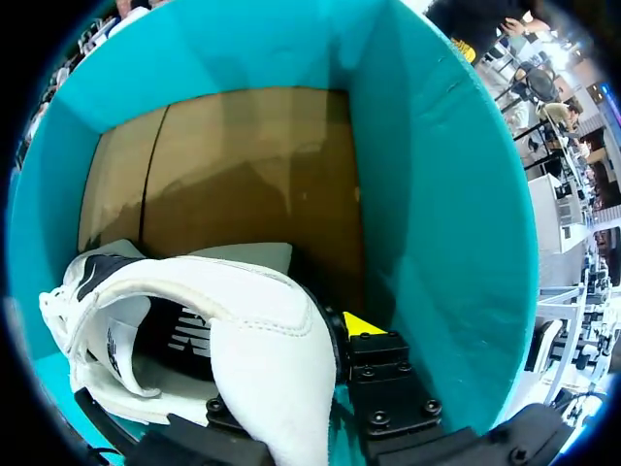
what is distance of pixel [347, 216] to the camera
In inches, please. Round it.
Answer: about 7 in
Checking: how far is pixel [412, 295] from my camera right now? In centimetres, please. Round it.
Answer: about 10 cm
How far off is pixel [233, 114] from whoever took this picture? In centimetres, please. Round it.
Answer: about 16 cm
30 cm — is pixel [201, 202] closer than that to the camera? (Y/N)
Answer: Y
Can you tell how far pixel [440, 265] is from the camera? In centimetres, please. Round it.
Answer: about 8 cm
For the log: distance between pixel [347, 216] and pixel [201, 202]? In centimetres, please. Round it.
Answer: about 13 cm
